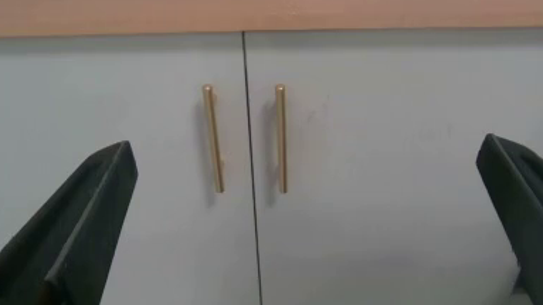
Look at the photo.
The additional distance from the camera to the white double cabinet doors at [248, 210], beyond the surface at [29, 21], is 0.15 m.
The distance between the camera and the surface at [433, 260] comes out to 0.70 m.
Relative to the camera, the surface at [84, 48] sits at a depth of 0.50 m.
